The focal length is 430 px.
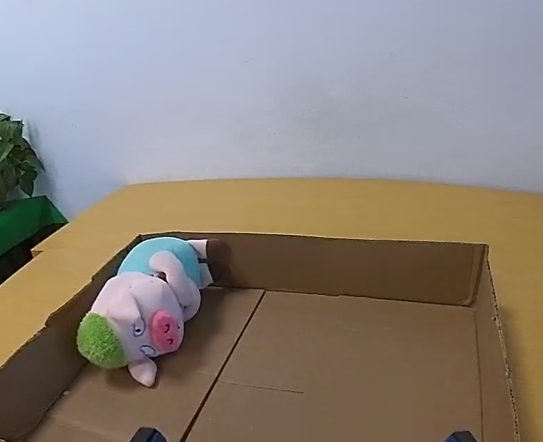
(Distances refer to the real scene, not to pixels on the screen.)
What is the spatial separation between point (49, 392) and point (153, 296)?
0.524ft

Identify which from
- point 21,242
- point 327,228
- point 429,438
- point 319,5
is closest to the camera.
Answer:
point 429,438

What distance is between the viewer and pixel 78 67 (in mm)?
1080

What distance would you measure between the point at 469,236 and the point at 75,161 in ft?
3.586

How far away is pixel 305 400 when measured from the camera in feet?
1.209

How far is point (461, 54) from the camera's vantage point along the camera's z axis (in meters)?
0.802

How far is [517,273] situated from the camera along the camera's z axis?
0.543m

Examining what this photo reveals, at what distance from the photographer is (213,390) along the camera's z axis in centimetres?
39.3

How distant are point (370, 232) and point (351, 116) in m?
0.346

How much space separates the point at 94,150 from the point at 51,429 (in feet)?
3.159

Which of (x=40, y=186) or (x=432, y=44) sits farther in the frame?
(x=40, y=186)

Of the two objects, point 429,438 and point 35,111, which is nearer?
point 429,438

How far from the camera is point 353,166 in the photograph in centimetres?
97.9

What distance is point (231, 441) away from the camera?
1.088 feet

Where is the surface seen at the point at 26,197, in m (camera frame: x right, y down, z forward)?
(-0.805, -0.117, 1.259)

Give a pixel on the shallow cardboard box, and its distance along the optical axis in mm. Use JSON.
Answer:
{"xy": [499, 350], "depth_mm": 297}

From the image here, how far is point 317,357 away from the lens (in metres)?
0.422

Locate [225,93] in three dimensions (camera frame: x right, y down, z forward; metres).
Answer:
(-0.112, -0.311, 1.000)
